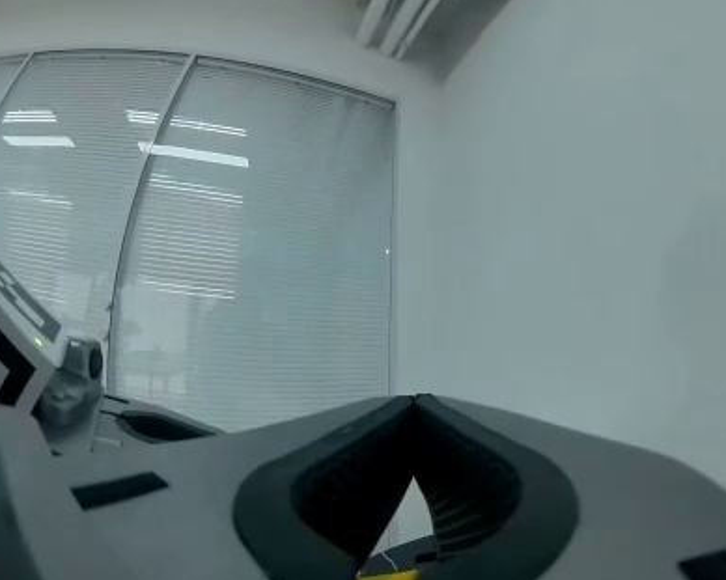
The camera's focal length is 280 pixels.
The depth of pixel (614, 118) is 46.8 centimeters.
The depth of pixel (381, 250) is 123.2 centimeters.
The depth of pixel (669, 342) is 38.2 centimeters.
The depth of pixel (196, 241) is 103.8 centimeters.
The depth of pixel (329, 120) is 123.6 centimeters.
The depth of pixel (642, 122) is 39.4 centimeters.
